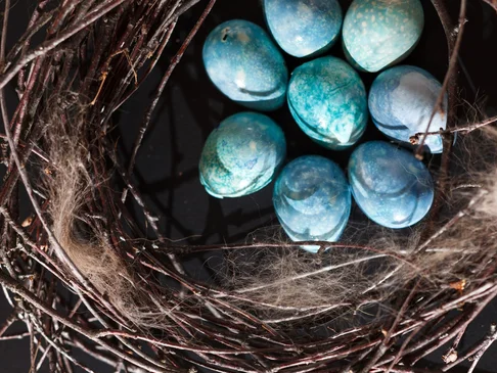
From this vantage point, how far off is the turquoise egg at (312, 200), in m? 0.449
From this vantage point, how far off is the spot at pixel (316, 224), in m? 0.452
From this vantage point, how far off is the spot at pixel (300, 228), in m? 0.455
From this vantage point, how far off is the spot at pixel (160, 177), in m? 0.503
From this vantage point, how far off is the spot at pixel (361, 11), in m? 0.443
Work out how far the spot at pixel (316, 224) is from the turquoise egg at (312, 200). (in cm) 1.4
